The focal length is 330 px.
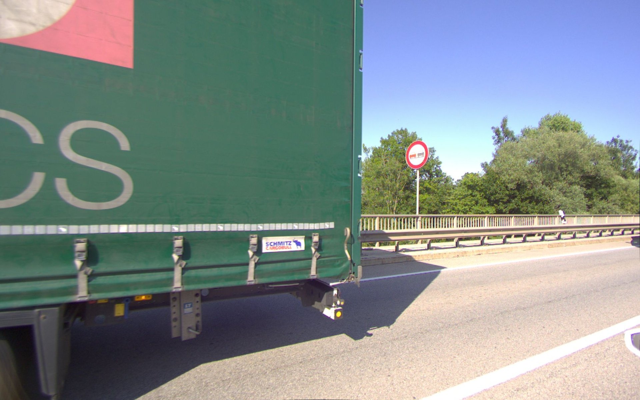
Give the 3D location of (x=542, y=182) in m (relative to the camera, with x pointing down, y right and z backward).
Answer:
(-2.38, 26.85, -39.98)

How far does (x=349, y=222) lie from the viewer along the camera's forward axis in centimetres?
318

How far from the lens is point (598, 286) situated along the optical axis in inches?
245

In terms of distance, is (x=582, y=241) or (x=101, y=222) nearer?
(x=101, y=222)

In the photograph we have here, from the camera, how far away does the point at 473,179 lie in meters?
42.6

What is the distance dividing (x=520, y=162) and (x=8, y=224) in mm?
44803

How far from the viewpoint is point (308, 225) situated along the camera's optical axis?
2.94 metres

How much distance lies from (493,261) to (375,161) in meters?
7.02

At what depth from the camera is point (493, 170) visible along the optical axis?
1647 inches

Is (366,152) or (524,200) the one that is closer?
(366,152)

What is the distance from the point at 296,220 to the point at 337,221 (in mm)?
453

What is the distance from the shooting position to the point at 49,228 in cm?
195

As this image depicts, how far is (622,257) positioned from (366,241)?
1060 cm

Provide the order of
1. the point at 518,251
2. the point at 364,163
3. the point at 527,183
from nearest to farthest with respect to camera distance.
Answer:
the point at 364,163 → the point at 518,251 → the point at 527,183

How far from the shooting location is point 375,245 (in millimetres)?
3283

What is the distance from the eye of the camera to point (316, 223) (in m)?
2.99

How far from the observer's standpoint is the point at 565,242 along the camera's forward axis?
13303 mm

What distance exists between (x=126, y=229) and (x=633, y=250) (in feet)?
49.7

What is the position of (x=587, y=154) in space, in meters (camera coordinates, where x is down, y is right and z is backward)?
(-5.25, 30.25, -37.43)

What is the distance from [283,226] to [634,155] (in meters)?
70.8

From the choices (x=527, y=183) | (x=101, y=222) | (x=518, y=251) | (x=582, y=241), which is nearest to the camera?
(x=101, y=222)

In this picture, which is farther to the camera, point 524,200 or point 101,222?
point 524,200

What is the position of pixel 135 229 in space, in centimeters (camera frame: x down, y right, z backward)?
(17, -125, -220)
